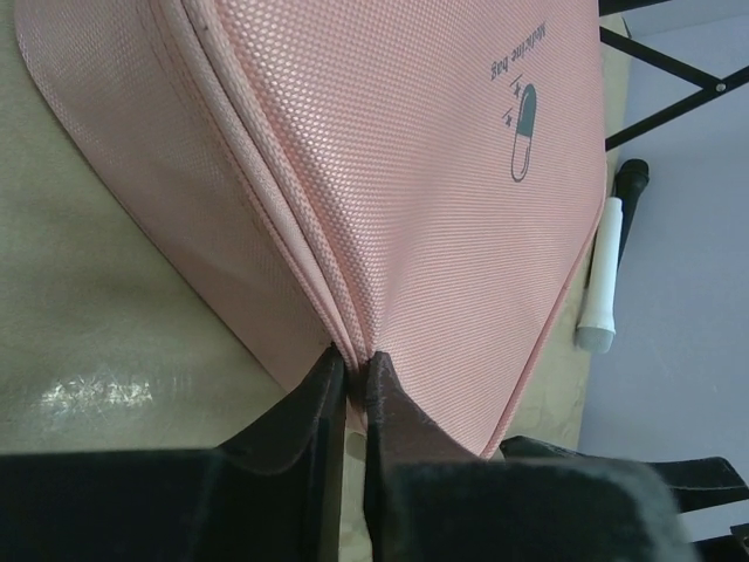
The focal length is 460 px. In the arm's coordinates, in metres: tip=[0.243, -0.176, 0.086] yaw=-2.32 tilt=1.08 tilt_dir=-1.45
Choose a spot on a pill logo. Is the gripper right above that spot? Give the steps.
Pill logo: pixel (527, 114)
Going straight down, the gripper lands at: (284, 343)
Offset right in the image ≈ 0.087 m
Offset up in the image ≈ 0.093 m
Image right, in the arm's axes = (cos(yaw), sin(yaw)) = (cos(-2.32), sin(-2.32)) = (-0.681, -0.732)
Image up, in the arm's axes = (-sin(yaw), cos(yaw)) = (0.732, -0.681)
Move = offset right × image right + offset up × image up = 0.087 × (-0.681, -0.732) + 0.093 × (0.732, -0.681) = (0.009, -0.127) m
Target = tip + move = (0.243, -0.176) + (0.009, -0.127) = (0.252, -0.303) m
Length of the move = √(0.009² + (-0.127)²) = 0.127 m
Lined up (within 0.02 m)? 0.127 ≥ 0.02, so no
